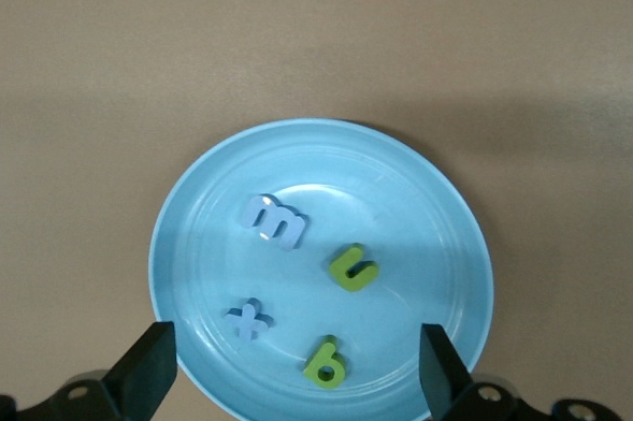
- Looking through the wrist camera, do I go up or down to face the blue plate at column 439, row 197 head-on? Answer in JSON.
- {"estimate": "up"}
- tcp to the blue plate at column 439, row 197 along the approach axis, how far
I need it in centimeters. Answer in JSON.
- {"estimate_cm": 6.6}
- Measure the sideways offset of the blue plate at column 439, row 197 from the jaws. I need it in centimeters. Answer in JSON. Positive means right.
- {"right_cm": 7.3}
